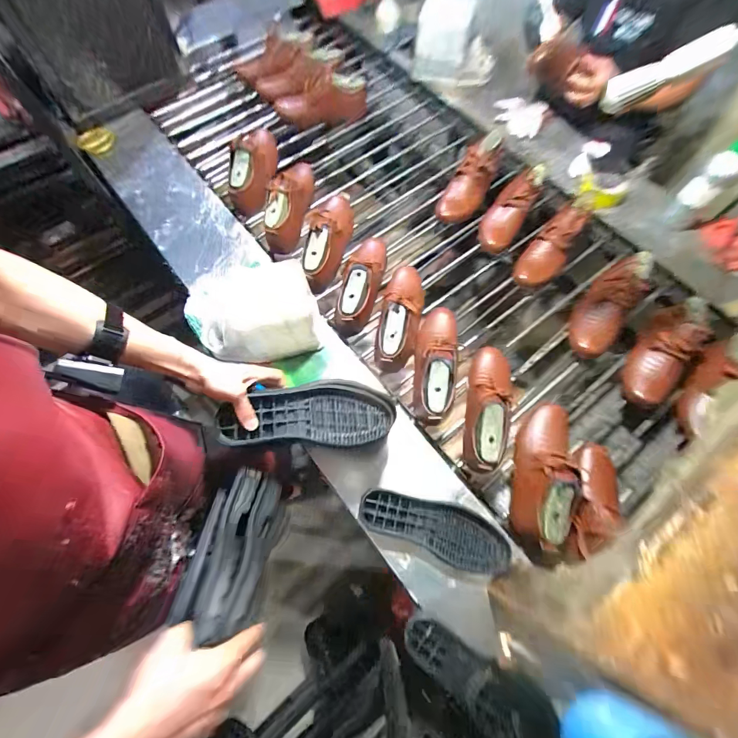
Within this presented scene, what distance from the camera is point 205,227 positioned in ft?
3.279

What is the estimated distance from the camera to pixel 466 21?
889mm

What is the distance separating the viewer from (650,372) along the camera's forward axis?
0.836m

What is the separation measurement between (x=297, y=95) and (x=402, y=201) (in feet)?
1.546

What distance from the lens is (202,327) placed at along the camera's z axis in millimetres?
824

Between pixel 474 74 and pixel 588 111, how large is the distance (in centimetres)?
35.9

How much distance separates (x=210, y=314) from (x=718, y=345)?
3.738 feet

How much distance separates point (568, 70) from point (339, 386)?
44.18 inches

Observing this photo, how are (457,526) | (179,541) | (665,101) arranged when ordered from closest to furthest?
(179,541) < (457,526) < (665,101)

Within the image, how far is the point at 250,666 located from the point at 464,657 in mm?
393

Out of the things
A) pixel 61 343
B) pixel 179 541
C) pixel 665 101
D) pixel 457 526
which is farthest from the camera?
pixel 665 101

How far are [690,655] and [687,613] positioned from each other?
0.156 feet

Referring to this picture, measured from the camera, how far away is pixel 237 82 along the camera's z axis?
1.183 metres

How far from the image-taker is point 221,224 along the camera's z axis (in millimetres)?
997

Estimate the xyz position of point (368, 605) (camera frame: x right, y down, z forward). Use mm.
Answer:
(-3, 789, 1197)

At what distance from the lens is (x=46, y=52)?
1028 millimetres

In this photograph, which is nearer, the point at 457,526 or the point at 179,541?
the point at 179,541

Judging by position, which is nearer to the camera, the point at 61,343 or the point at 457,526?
the point at 61,343

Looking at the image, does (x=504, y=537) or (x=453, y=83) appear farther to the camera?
(x=453, y=83)

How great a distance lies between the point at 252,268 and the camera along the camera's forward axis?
934 mm

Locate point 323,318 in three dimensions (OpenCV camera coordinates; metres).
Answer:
(-0.112, -0.123, 0.880)

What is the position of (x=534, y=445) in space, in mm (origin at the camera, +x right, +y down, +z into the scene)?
(339, 157, 734)

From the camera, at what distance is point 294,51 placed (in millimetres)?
1022
